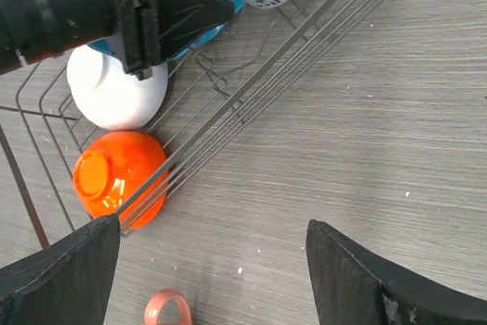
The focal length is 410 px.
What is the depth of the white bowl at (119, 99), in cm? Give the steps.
True size ≈ 10.0 cm
Edge pixels: (68, 81), (161, 103)
Size in pixels = √((161 - 68)² + (103 - 81)²) = 96 px
Distance = focal length · true size / size in pixels = 410 · 10.0 / 96 = 42.7 cm
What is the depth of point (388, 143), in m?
0.350
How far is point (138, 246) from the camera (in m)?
0.485
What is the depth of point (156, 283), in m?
0.468
